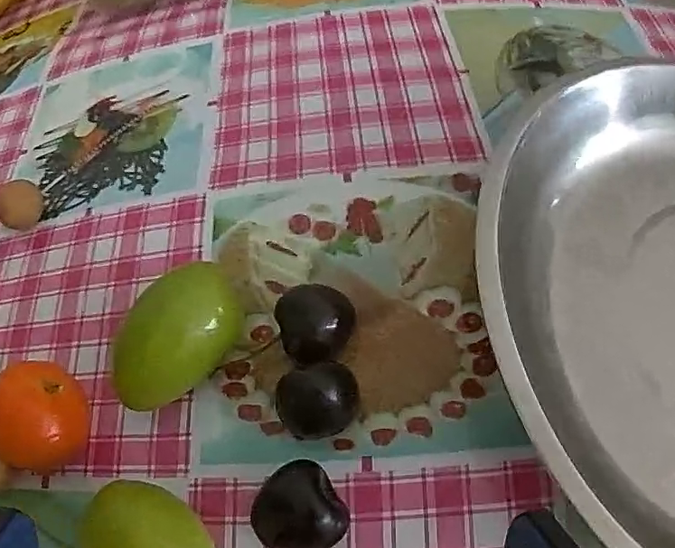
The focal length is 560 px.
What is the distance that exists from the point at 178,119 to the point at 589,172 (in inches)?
7.74

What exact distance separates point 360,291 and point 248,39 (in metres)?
0.178

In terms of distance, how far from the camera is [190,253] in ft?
0.732

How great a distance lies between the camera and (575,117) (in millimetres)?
210

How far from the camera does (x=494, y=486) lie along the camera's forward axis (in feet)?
0.533

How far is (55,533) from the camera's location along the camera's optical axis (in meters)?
0.167

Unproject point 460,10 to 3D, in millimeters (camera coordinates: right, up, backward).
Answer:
(73, 151, -287)

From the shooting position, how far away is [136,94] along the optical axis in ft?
0.941

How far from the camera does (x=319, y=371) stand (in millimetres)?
166

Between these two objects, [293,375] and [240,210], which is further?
[240,210]

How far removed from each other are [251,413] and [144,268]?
0.269 ft

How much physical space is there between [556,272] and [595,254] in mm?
21

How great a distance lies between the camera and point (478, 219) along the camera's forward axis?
0.177 m

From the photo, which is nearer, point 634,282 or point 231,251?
point 634,282

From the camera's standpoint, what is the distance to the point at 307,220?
0.734ft

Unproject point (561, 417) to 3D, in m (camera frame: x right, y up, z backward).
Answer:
(0.071, -0.042, -0.160)

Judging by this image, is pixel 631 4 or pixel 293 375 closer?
pixel 293 375

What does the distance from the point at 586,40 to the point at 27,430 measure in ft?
1.058

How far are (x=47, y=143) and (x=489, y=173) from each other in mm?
238

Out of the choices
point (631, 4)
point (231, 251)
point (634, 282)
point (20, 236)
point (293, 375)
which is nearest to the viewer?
point (293, 375)

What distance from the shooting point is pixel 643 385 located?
0.564 feet

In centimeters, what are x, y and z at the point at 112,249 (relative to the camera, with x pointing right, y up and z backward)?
(-9.8, 1.3, -23.0)

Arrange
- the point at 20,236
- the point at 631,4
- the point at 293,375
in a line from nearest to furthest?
1. the point at 293,375
2. the point at 20,236
3. the point at 631,4
